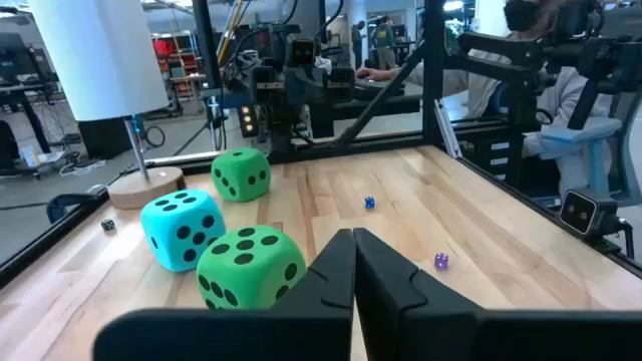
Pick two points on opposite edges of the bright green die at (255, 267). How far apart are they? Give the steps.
Physical size ~ 9.7 cm
Edges: (197, 279), (302, 258)
Size in the image = sqrt((302 - 197)**2 + (279 - 258)**2) = 107 px
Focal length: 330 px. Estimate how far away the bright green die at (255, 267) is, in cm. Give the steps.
Distance from the camera = focal length * physical size / size in the image = 330 * 9.7 / 107 = 29.9 cm
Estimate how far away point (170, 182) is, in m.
0.64
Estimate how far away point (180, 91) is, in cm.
495.1
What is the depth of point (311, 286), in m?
0.07
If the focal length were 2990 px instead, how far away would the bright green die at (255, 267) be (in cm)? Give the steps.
Distance from the camera = focal length * physical size / size in the image = 2990 * 9.7 / 107 = 271.1 cm
